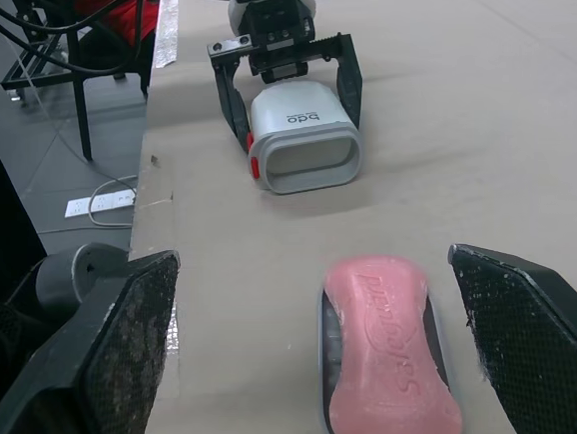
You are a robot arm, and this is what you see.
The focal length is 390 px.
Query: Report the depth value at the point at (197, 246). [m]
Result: ~0.231 m
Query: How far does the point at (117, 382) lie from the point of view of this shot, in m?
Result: ~0.063 m
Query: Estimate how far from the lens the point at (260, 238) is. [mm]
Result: ~232 mm
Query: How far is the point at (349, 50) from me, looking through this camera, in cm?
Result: ~28.6 cm
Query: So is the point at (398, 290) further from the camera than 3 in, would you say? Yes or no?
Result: yes
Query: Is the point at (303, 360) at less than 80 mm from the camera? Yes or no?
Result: no
